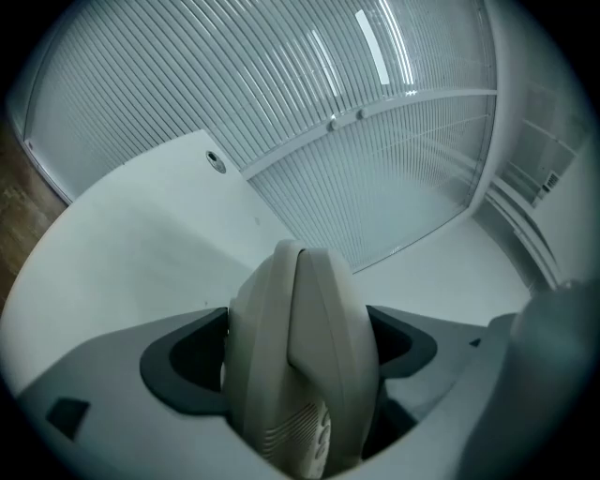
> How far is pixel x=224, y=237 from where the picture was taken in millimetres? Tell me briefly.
Depth: 211 millimeters.
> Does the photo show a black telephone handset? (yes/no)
No
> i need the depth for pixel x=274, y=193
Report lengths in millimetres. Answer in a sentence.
I'd estimate 501 millimeters.
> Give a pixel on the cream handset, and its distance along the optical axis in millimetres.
x=300, y=357, 52 millimeters
